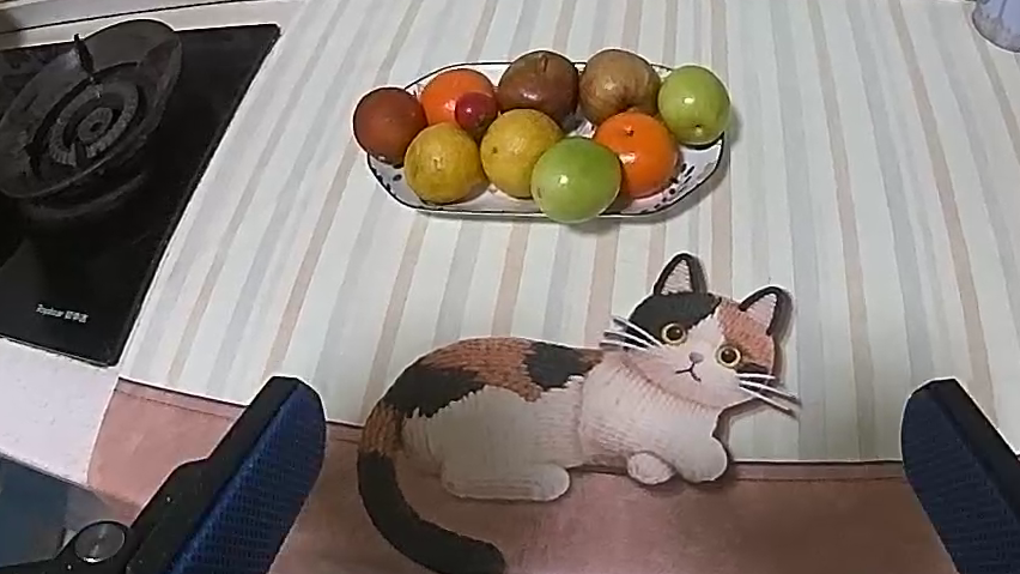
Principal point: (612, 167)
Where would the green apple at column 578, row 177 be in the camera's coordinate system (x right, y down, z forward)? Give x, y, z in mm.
(-21, 0, 478)
